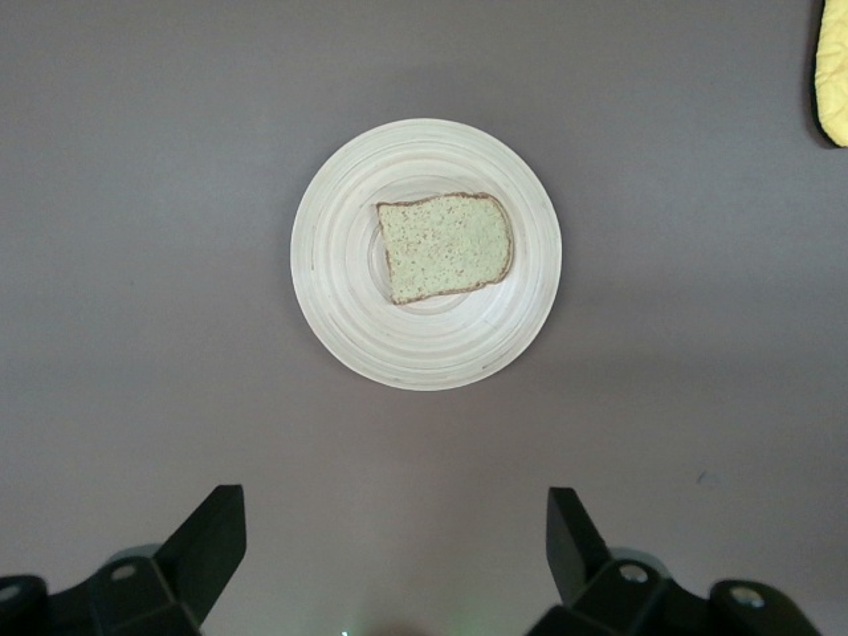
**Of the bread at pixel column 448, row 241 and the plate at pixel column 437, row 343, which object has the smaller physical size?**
the bread

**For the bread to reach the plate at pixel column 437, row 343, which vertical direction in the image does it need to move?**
down

